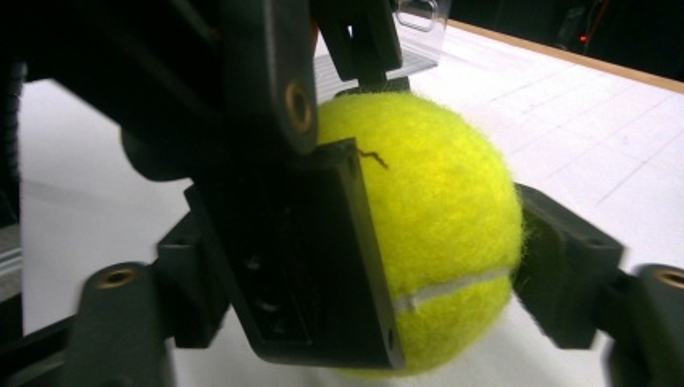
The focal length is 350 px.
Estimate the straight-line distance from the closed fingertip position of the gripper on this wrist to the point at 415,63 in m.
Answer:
0.300

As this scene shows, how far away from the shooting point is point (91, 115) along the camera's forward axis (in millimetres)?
278

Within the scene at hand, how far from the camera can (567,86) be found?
33.3cm

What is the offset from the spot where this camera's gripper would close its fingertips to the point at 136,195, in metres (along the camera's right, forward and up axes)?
(-0.128, 0.091, 0.005)

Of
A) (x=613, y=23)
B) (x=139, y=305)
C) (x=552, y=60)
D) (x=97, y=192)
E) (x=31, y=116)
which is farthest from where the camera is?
(x=613, y=23)

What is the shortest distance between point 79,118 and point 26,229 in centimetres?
12.7

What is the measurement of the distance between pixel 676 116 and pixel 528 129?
13.4 centimetres

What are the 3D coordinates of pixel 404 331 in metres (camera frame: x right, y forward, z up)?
(0.013, 0.071, -0.028)

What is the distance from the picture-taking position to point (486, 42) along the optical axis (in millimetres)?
433

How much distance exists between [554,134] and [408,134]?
0.245 metres

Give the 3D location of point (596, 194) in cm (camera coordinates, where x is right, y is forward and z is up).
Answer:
(15.5, 21.1, -0.1)

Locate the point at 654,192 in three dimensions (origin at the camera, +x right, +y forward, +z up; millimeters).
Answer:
(191, 212, 0)

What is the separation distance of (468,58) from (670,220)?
25.6cm

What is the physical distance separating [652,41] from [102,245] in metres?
1.809

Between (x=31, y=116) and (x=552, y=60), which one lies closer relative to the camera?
(x=31, y=116)

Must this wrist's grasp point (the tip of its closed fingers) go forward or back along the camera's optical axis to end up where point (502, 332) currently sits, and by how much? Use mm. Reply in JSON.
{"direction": "forward", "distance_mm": 31}

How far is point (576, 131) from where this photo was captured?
10.55 inches

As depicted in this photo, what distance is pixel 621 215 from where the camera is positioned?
19.7 cm

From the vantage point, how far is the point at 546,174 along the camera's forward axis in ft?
0.738

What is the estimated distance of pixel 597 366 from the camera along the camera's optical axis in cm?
13.3

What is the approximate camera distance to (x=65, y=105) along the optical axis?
29.0cm

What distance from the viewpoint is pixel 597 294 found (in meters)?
0.077

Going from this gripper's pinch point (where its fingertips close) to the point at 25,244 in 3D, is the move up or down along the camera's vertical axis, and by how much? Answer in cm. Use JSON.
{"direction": "down", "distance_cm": 1.9}

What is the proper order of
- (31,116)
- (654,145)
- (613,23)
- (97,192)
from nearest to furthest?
(97,192) → (654,145) → (31,116) → (613,23)

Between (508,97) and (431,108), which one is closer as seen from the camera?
(431,108)

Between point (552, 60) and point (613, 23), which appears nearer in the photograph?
point (552, 60)
